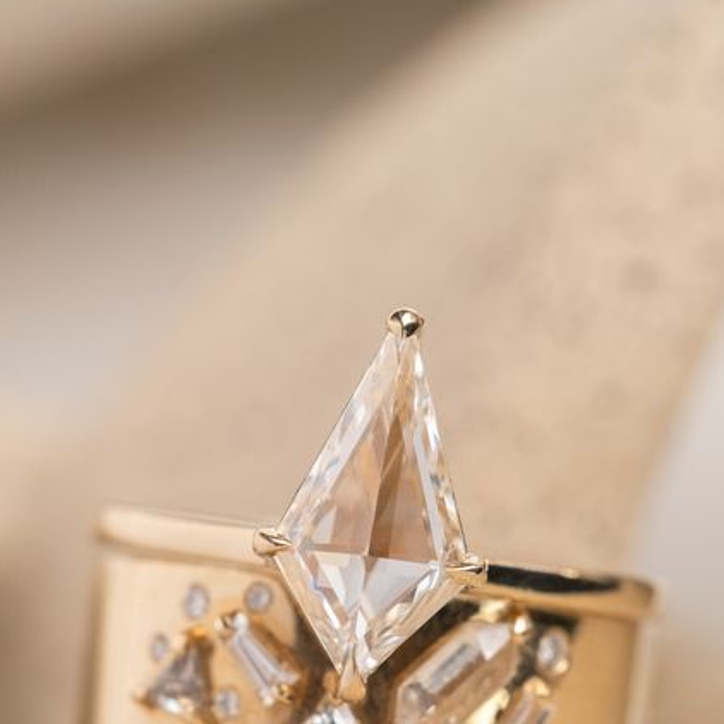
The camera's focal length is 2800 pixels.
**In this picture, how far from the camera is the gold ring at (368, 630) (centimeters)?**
10.0

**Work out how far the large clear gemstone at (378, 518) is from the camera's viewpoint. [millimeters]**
99

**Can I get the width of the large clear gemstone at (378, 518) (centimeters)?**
0.6

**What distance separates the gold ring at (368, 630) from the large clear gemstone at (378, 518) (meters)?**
0.004

